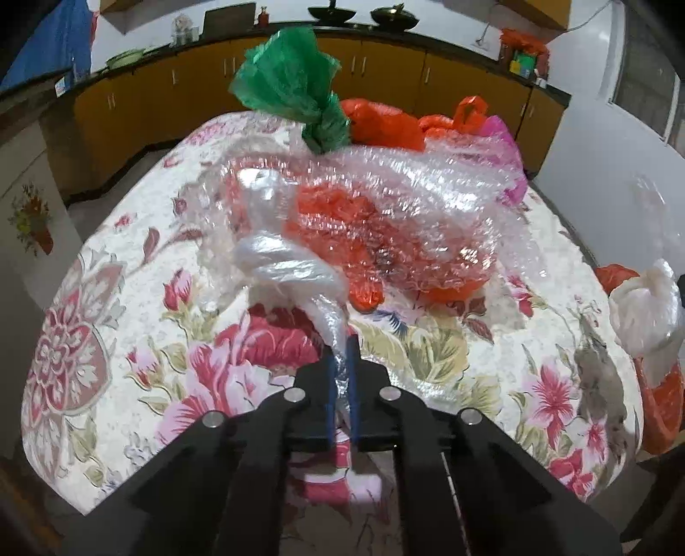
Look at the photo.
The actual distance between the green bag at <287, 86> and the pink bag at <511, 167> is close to seven inches.
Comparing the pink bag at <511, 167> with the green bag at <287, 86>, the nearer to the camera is the green bag.
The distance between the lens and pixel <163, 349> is five inches.
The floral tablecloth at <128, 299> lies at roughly five inches from the camera.
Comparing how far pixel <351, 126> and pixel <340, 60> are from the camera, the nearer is pixel <351, 126>.
